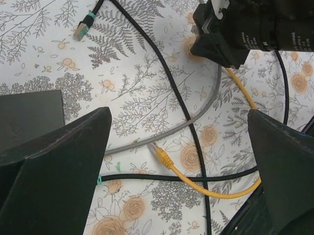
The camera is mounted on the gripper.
Prompt: Q: how far are the fingertips from the green-tipped plug located at column 81, row 30?
Response: 254 mm

